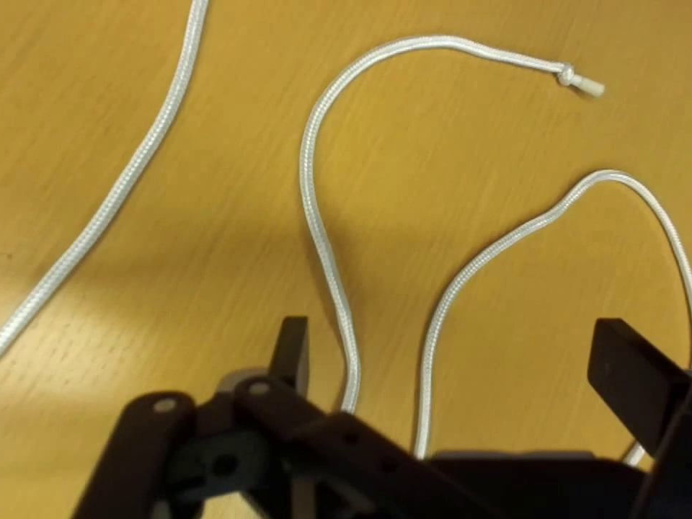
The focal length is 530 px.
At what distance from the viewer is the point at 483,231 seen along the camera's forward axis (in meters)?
0.296

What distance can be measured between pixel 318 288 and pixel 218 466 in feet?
0.496

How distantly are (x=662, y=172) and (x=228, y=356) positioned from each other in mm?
301

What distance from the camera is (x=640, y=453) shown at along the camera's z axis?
1.036 ft

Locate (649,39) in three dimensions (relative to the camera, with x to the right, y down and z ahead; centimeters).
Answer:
(20.4, -14.8, 35.4)

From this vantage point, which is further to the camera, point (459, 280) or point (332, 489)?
point (459, 280)

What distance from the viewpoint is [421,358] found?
276 millimetres

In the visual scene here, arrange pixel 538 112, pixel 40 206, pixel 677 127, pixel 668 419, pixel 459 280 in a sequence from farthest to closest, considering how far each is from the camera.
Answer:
1. pixel 677 127
2. pixel 538 112
3. pixel 459 280
4. pixel 40 206
5. pixel 668 419

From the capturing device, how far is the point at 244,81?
25.6 centimetres

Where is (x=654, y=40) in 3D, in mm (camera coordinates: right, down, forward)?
(209, -149, 357)

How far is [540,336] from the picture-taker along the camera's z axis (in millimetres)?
303

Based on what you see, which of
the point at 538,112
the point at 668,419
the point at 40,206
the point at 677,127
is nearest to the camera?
the point at 668,419

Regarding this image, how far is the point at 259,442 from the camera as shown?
0.360ft

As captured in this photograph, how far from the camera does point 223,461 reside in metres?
0.113

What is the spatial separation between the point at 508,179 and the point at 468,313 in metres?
0.082

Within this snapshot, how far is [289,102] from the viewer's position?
0.863ft

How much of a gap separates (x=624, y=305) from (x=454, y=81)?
0.571ft

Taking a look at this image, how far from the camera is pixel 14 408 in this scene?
0.215 m

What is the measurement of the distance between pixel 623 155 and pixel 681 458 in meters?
0.298

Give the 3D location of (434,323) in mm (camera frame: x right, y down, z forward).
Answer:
(46, 33, 276)

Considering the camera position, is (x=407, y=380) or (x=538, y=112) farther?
(x=538, y=112)

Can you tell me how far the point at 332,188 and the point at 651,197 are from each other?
8.41 inches

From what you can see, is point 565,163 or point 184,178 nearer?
point 184,178
